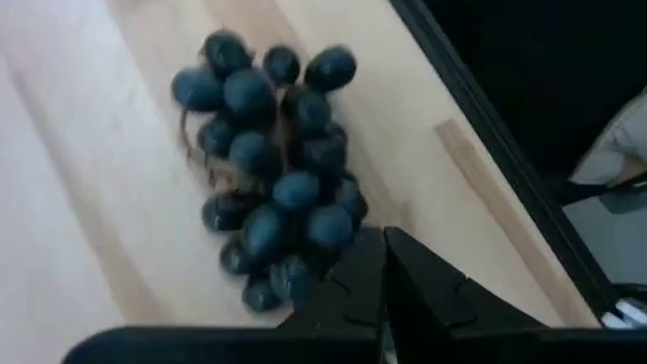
Which has more distance from the camera: the spot at (559, 195) or the spot at (147, 191)? Return JSON. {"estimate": "spot at (559, 195)"}
In this image, which is closer: the spot at (544, 95) or the spot at (83, 147)? Return JSON. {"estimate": "spot at (83, 147)"}
For this image, determine the depth of the spot at (384, 241). In cm, please. Return JSON. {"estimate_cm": 9.4}
